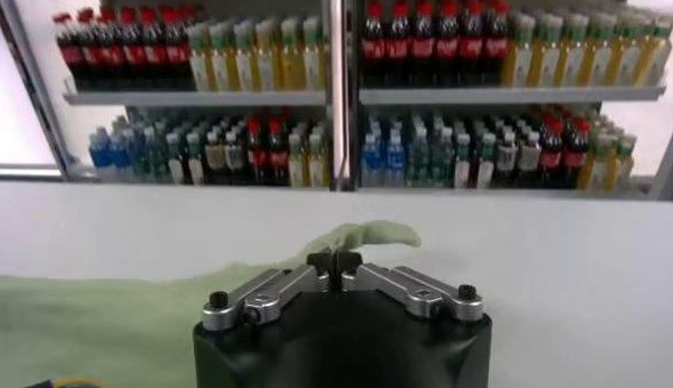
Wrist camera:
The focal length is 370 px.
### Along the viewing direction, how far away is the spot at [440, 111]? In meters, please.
1.331

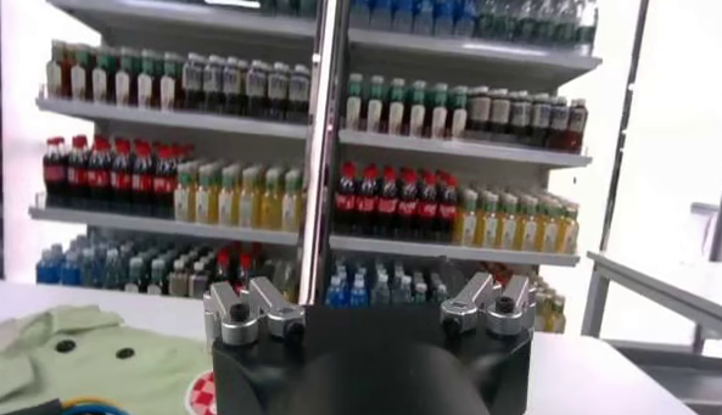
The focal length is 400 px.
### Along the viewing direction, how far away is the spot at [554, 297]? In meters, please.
1.346

